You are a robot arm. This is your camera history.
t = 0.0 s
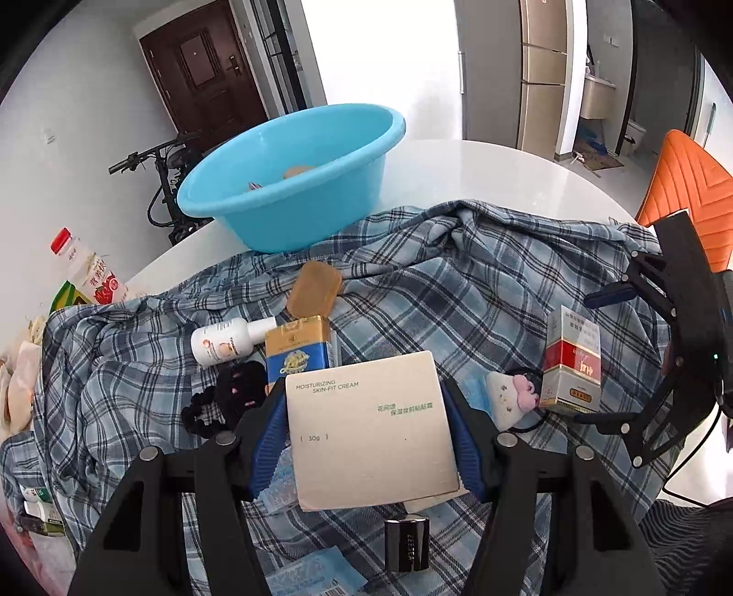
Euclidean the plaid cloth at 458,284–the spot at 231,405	8.8 inches
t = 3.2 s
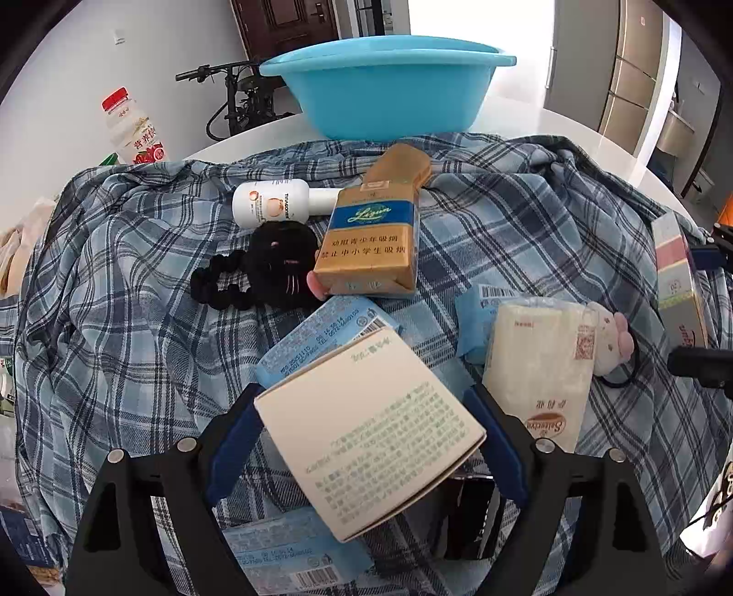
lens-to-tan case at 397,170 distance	8.1 inches
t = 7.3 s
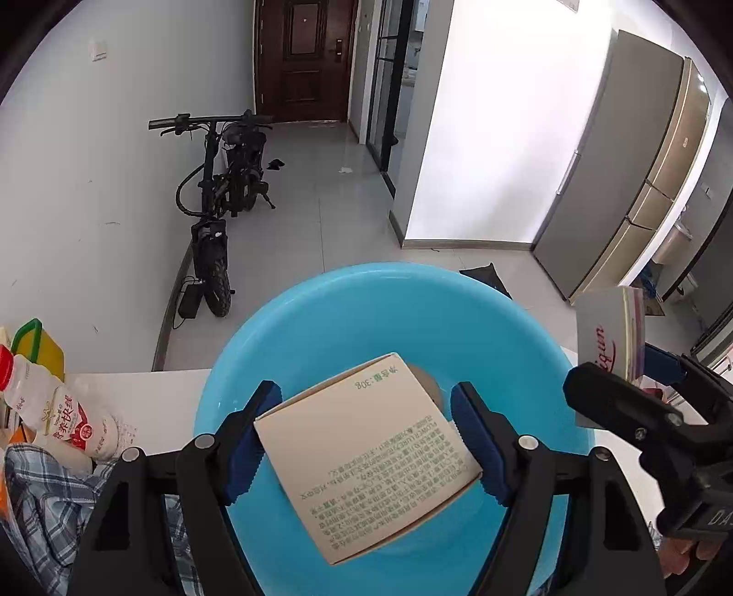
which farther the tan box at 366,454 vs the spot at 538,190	The spot at 538,190
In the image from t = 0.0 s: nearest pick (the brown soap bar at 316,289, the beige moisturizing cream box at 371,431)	The beige moisturizing cream box
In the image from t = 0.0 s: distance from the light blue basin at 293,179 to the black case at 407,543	11.3 inches
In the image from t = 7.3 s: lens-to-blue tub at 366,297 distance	9.9 inches
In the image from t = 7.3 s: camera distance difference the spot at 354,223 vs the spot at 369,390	62.9 inches
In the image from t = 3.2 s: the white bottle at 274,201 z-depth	7.5 inches
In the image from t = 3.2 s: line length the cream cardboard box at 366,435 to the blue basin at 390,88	10.2 inches
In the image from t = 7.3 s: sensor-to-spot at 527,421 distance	8.7 inches
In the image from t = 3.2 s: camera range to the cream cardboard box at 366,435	3.1 inches
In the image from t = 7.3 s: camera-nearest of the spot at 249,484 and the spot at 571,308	The spot at 249,484
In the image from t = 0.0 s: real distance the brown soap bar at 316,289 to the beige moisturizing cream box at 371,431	7.5 inches
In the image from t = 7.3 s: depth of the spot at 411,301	10.2 inches
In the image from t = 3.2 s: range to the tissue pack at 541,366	4.2 inches
